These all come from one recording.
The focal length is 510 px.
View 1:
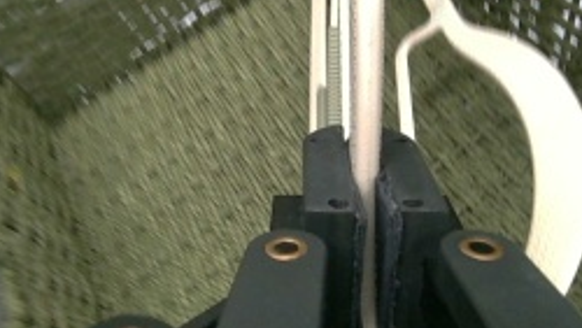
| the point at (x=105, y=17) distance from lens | 0.305 meters |
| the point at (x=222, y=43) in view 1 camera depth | 0.327 meters |
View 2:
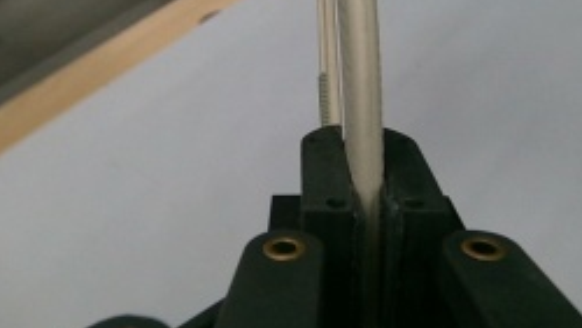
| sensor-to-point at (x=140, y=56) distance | 0.530 meters |
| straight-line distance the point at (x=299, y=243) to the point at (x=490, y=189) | 0.295 meters |
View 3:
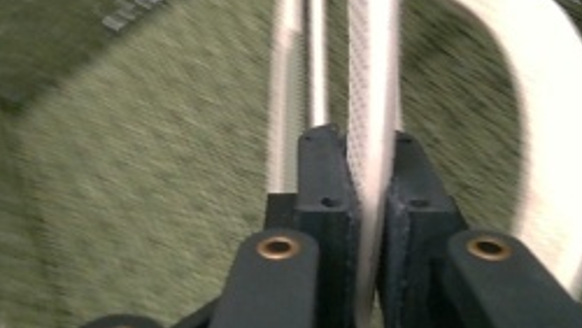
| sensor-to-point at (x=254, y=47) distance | 0.269 meters |
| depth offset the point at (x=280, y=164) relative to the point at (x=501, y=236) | 0.157 meters |
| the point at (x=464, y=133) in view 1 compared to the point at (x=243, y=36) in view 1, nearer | the point at (x=464, y=133) in view 1 |
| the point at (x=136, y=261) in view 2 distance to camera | 0.346 meters |
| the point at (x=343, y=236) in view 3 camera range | 0.080 meters |
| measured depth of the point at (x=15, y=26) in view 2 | 1.778 meters |
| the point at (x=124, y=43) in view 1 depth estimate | 0.323 meters |
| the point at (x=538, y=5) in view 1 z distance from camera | 0.227 meters |
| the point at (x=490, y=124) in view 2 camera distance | 0.373 meters |
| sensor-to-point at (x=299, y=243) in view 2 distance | 0.074 meters |
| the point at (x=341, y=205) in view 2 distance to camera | 0.081 meters |
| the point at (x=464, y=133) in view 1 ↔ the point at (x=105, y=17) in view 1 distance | 0.220 meters |
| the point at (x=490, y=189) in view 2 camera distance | 0.337 meters |
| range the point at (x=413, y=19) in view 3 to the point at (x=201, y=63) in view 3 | 0.116 meters |
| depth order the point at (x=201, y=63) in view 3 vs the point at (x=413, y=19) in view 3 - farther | the point at (x=201, y=63) in view 3 |
